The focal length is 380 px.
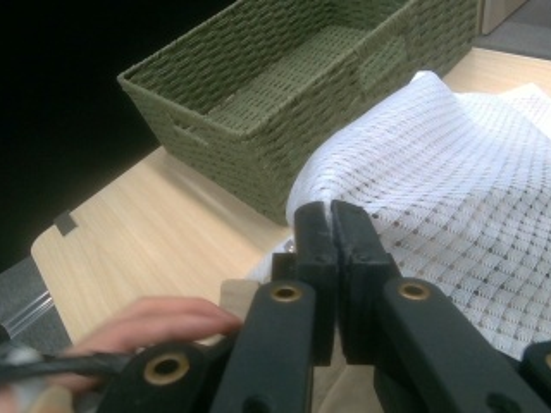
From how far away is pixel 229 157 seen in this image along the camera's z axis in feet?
1.200

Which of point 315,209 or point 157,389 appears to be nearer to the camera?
point 157,389

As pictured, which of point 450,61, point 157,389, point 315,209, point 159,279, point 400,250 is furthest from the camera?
point 450,61

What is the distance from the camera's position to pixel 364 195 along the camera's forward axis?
153mm

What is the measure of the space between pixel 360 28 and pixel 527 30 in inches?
62.95

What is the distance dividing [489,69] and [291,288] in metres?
0.505

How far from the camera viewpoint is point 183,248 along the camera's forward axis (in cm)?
40.9

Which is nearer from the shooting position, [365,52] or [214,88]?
[365,52]

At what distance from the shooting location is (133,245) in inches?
17.19

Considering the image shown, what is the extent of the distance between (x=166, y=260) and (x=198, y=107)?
0.249m

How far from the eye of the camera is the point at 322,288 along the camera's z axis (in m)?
0.078

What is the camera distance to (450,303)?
6.6 centimetres

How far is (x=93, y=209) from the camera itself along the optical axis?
50.3cm

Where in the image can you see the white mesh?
[512, 172]

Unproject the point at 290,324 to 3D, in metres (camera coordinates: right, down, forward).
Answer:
(0.003, 0.020, 0.062)

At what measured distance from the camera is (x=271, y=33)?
1.899ft

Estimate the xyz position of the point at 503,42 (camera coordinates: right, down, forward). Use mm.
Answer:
(1067, -769, 1689)

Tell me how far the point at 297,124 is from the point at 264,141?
0.038 m
